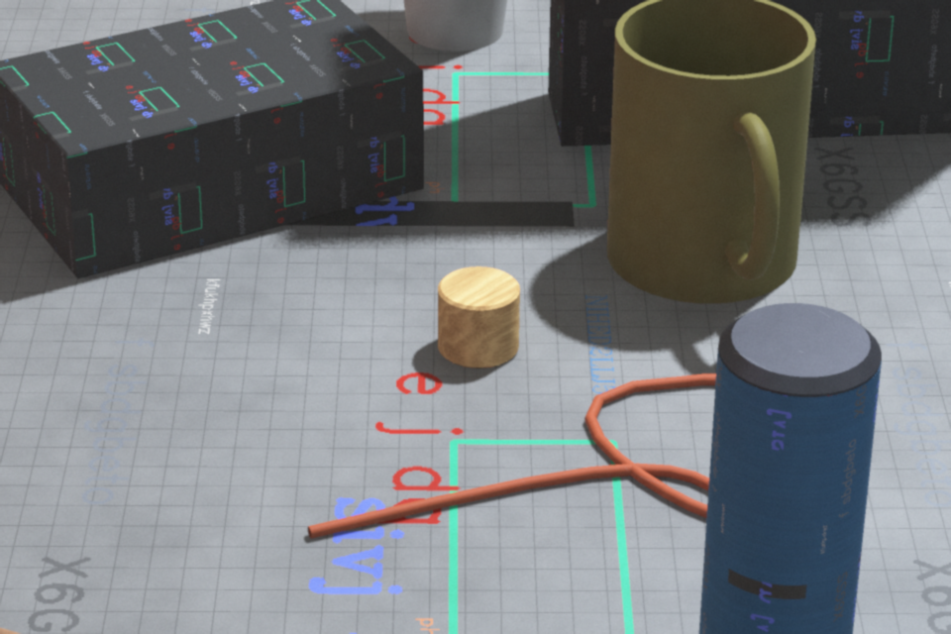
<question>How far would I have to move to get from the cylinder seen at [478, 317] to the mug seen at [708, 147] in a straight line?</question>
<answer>12.0 cm.</answer>
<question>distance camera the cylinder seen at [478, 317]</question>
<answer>107.3 cm.</answer>
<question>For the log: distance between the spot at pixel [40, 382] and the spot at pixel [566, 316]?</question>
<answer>22.2 cm.</answer>
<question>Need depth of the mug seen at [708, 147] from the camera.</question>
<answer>109.2 cm.</answer>
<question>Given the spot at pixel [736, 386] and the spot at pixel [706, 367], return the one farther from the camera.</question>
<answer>The spot at pixel [706, 367].</answer>
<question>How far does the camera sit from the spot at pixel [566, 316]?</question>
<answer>112.2 cm.</answer>
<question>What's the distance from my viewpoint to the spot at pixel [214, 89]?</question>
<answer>116.4 cm.</answer>
